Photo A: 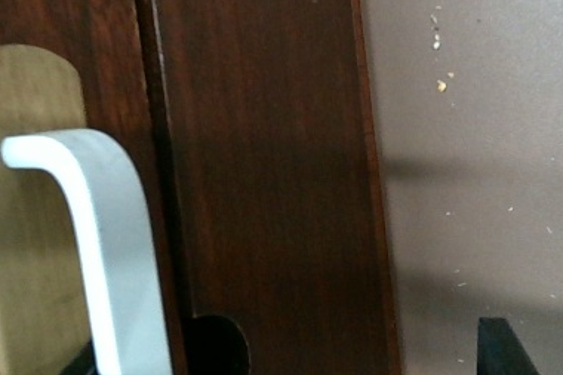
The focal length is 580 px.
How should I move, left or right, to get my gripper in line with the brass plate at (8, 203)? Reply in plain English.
Compared with the jaws, the brass plate at (8, 203) is off to the left.
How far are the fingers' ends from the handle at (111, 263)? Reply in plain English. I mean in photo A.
Measured from the fingertips, the handle at (111, 263) is 6.9 centimeters away.
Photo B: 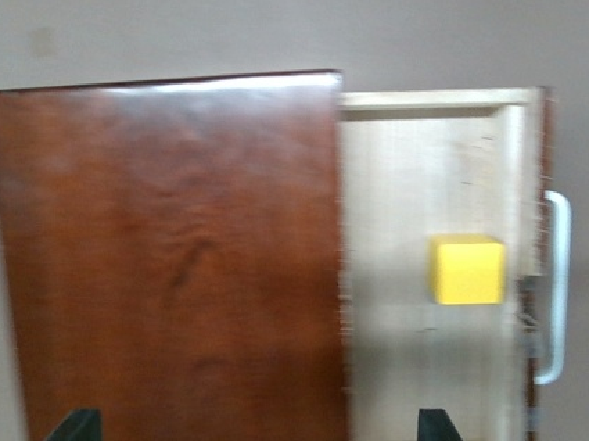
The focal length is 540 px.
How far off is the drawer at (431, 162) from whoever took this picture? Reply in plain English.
In camera coordinates, the drawer at (431, 162) has a depth of 45.7 centimeters.
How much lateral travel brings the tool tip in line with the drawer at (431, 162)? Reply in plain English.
Seen from the wrist camera, the drawer at (431, 162) is offset from the fingertips by 12.6 centimeters to the right.
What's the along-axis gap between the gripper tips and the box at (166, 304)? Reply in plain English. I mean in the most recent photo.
Looking down the gripper's axis, the fingertips are behind the box at (166, 304) by 22.9 centimeters.
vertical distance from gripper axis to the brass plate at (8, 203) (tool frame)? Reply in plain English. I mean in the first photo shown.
In the gripper frame, the vertical correction needed to align with the brass plate at (8, 203) is 4.7 centimeters up.
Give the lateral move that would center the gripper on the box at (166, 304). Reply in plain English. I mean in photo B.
In the left-right direction, the box at (166, 304) is displaced from the claw by 8.4 centimeters to the left.
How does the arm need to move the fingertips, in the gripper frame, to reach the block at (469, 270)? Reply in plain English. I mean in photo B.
To land the fingertips on the block at (469, 270), translate the gripper 14.6 centimeters to the right, 0.5 centimeters up and 25.9 centimeters forward.
